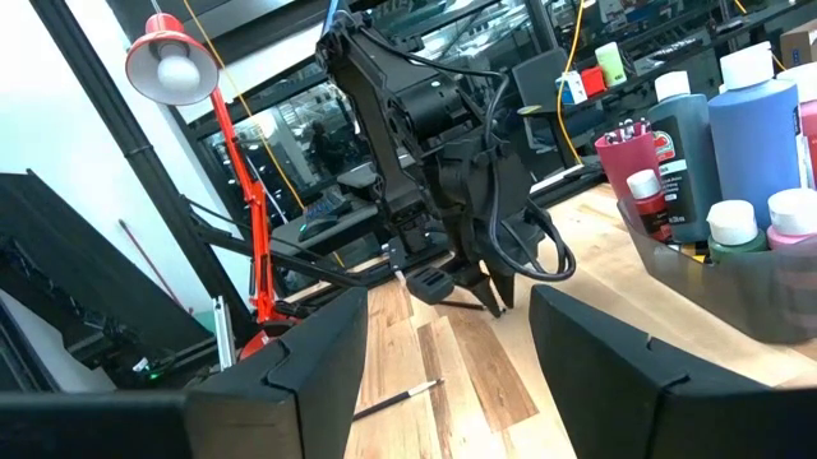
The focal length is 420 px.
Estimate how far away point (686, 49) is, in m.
2.242
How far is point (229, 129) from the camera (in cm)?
73.5
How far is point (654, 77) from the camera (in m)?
2.177
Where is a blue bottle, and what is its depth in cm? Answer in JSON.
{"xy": [756, 110], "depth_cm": 28.0}
